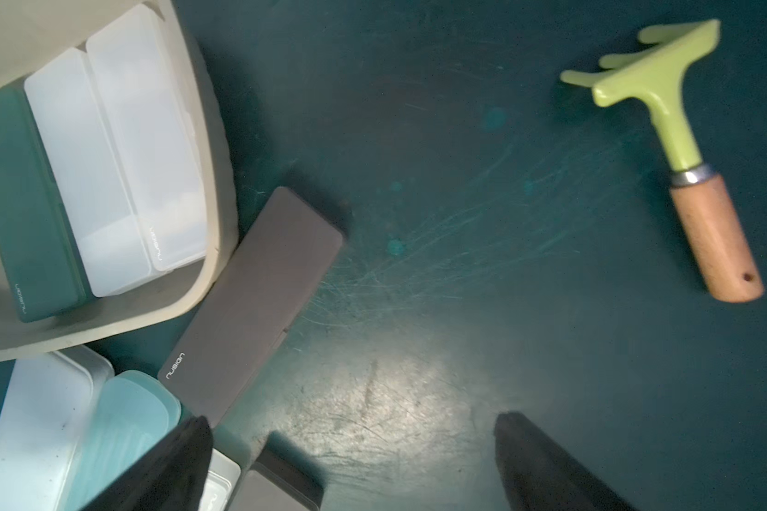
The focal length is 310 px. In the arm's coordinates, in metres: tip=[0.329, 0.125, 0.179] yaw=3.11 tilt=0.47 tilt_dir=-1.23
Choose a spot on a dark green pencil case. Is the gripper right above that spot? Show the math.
Dark green pencil case: at (18, 207)
Spot straight below the gripper: (384, 326)
Gap right in the image ~ -0.330 m
Gap up in the image ~ 0.095 m
Image right, in the arm's axes = (cos(yaw), sin(yaw)) = (cos(3.11), sin(3.11)) = (-1.000, 0.032)
Image up, in the arm's axes = (-sin(yaw), cos(yaw)) = (-0.032, -1.000)
Move = gap right * image right + gap up * image up = -0.330 * (-1.000, 0.032) + 0.095 * (-0.032, -1.000) = (0.327, -0.106) m
Goal = tip + move = (0.329, 0.125) + (0.327, -0.106) = (0.656, 0.019) m
Length of the move = sqrt(0.327**2 + (-0.106)**2) = 0.344 m
Lined up (within 0.02 m)? 0.344 >= 0.02, so no
